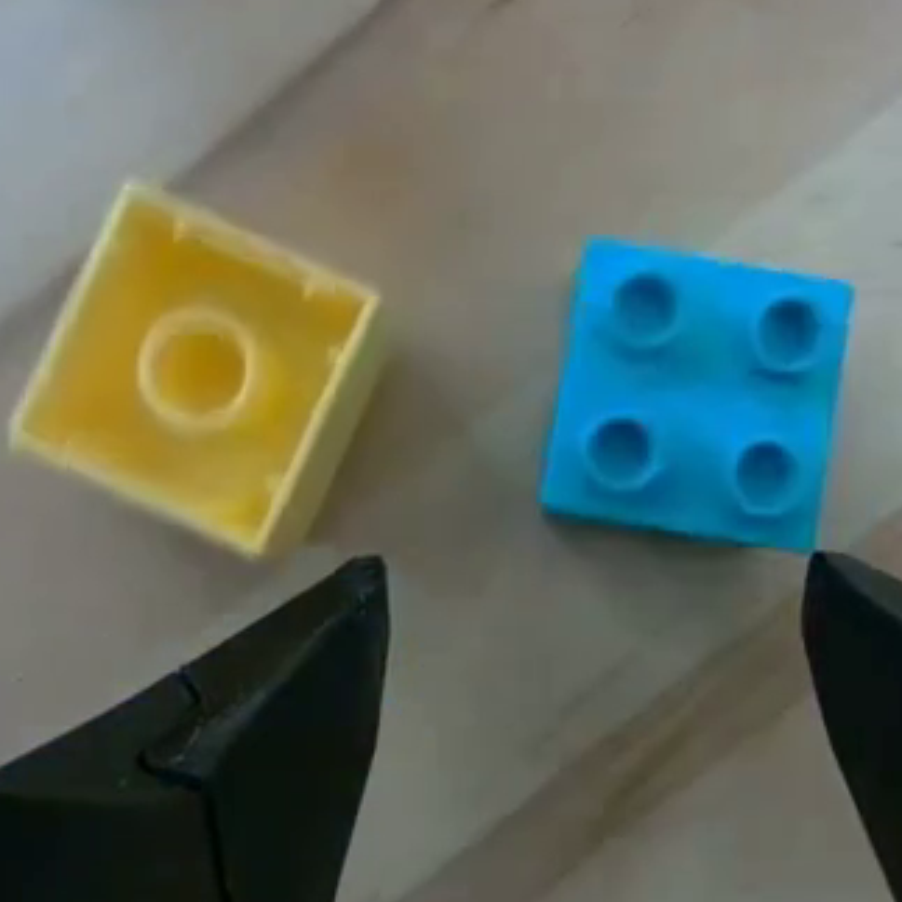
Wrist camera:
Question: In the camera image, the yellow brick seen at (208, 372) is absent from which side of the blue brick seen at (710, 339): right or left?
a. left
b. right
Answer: b

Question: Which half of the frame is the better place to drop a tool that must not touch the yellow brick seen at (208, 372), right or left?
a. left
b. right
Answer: b

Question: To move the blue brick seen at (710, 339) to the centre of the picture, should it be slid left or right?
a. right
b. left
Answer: b

